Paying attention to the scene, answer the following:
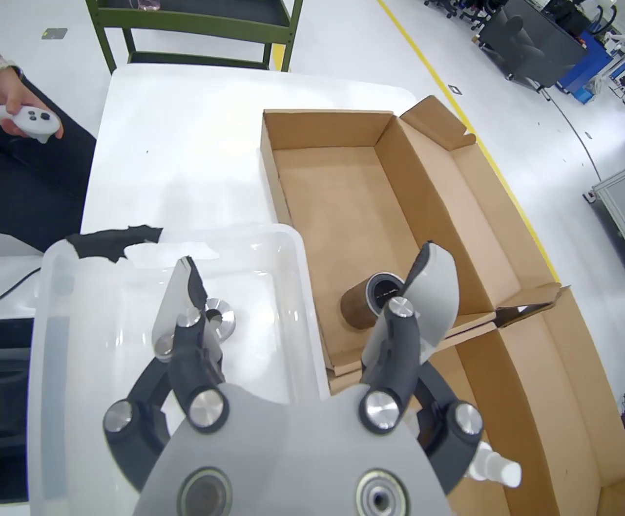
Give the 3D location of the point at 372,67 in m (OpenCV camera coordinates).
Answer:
(0.510, -1.331, 1.698)

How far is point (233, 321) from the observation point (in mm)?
216

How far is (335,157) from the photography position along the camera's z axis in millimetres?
386

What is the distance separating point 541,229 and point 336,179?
183.2 centimetres

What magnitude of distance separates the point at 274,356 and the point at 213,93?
0.421 meters

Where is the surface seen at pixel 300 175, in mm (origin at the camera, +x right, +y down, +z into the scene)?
(-8, -107, 356)

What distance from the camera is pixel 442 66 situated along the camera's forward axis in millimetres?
2015

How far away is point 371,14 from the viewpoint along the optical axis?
6.973ft

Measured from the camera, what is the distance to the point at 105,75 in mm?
1089

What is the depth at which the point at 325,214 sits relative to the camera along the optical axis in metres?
0.339

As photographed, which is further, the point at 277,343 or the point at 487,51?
the point at 487,51

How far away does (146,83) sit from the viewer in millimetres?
367

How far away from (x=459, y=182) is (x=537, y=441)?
1.277 feet

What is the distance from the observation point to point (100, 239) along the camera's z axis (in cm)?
17.1

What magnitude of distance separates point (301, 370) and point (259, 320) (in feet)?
0.248

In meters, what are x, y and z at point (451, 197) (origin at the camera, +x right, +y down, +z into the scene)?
(0.217, -0.071, 0.339)

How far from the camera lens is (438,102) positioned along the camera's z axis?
35.5 centimetres

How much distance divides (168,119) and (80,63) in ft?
4.549

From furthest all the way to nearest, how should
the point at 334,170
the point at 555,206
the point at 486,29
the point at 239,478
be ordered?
the point at 486,29, the point at 555,206, the point at 334,170, the point at 239,478

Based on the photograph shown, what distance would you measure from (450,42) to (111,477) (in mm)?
3686

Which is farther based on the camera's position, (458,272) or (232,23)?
(232,23)

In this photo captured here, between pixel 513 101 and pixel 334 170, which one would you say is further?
pixel 513 101

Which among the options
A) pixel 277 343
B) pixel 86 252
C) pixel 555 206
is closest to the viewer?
pixel 86 252
